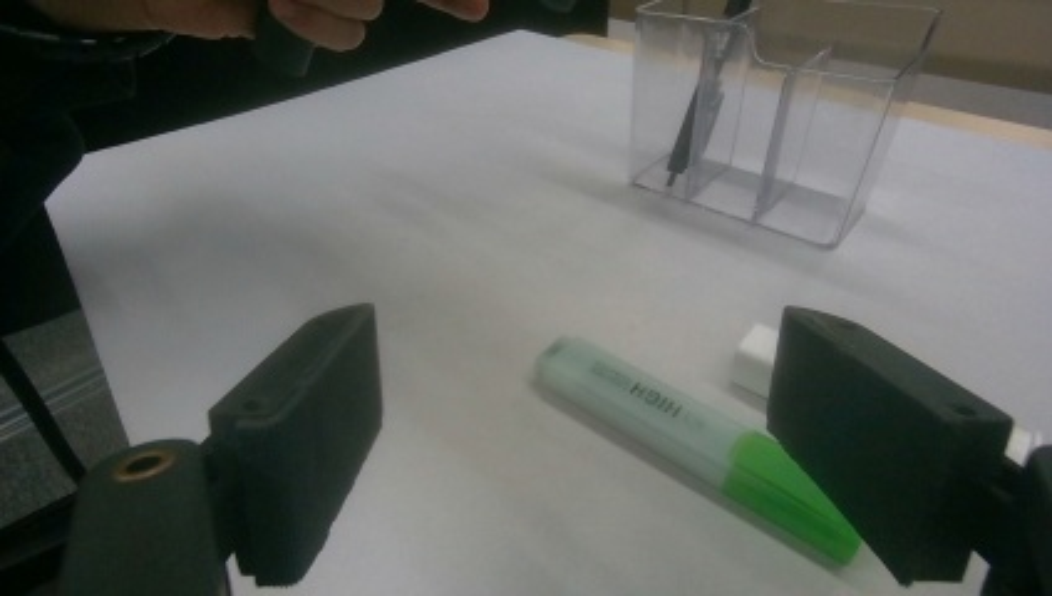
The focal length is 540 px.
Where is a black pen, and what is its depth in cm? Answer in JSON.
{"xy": [688, 117], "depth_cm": 28.8}
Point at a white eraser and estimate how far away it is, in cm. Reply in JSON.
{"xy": [750, 361], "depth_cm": 20.1}
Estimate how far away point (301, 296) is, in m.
0.275
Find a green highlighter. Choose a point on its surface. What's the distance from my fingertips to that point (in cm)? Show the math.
Where the fingertips would meet: at (567, 339), depth ≈ 11.2 cm
Green highlighter: at (695, 440), depth ≈ 18.0 cm
Ahead = object depth − fingertip depth = 18.0 − 11.2 = 6.8 cm
Right of the fingertips ≈ 4.9 cm
Down from the fingertips ≈ 3.9 cm
Distance = √(ahead² + right² + down²) = √(6.8² + 4.9² + 3.9²) = 9.2 cm
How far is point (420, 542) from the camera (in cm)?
17.4
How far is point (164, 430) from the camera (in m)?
0.214
